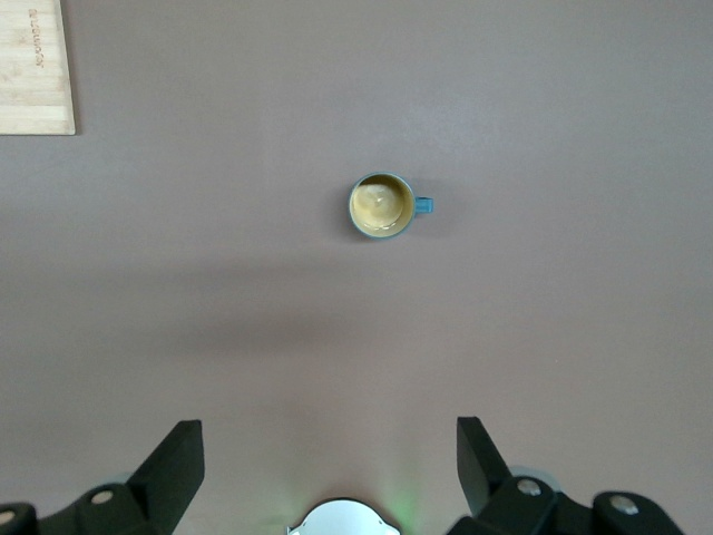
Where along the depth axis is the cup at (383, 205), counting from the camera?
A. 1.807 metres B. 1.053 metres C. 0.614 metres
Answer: C.
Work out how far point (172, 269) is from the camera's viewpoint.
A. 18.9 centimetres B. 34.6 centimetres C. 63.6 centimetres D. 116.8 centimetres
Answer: C.
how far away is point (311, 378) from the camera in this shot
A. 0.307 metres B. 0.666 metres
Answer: B.
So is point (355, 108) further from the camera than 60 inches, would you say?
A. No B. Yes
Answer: A.
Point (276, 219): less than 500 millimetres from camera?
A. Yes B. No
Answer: B.
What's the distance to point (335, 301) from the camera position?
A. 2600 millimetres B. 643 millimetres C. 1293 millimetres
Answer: B.
